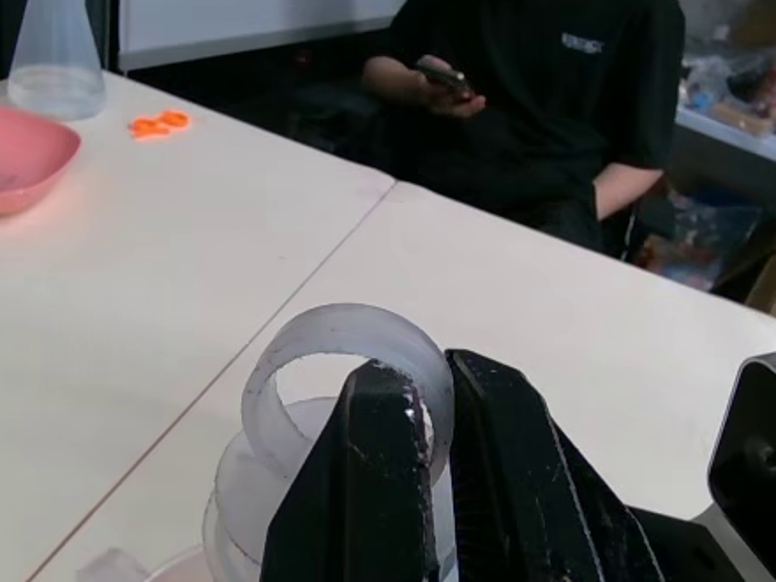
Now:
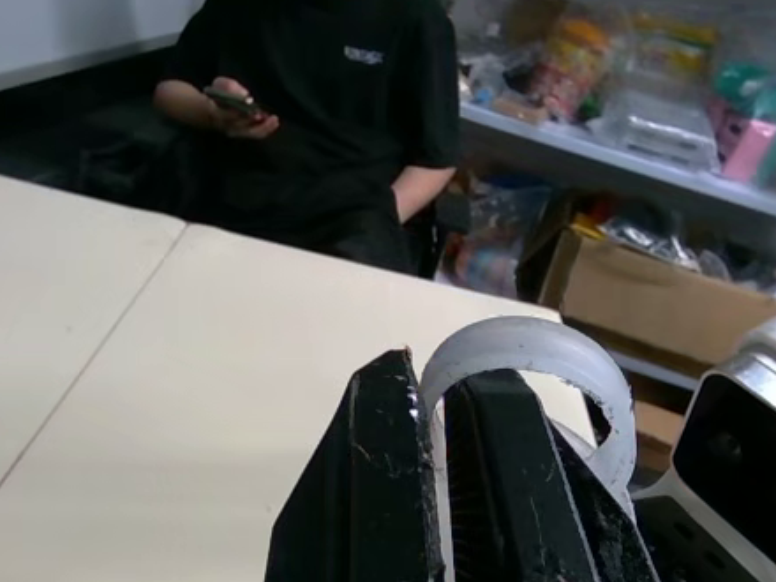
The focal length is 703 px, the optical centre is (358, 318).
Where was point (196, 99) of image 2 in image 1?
[406, 74]
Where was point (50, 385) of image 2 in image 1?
[263, 302]
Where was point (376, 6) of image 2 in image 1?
out of view
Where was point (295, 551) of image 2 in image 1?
on the gripper
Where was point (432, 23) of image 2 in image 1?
[662, 14]
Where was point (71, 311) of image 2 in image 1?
[285, 241]
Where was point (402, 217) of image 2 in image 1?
[600, 215]
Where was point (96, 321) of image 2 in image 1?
[307, 254]
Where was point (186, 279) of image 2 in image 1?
[392, 230]
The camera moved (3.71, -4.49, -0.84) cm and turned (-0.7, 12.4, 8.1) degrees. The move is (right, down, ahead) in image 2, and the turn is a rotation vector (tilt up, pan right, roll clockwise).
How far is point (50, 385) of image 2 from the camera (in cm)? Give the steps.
Same point in image 1: (263, 302)
Lens distortion: small
Corrected for the turn = (263, 302) rotated by (0.7, -12.4, -8.1) degrees = (99, 318)
Parallax in y = 318 − 385 = -67 px
Pixels from centre = 318 − 318 = 0 px
Depth = (focal length × move down − pixels from centre × move ahead) ÷ parallax = (703 × (-4.49) − 0 × (-0.84)) ÷ (-67) = (-3156.47 − 0) ÷ (-67) = -3156.47 ÷ (-67) = 47.1 cm
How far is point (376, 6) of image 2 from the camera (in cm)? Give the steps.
Same point in image 1: out of view, so can't triangulate
Depth ≈ 110.4 cm
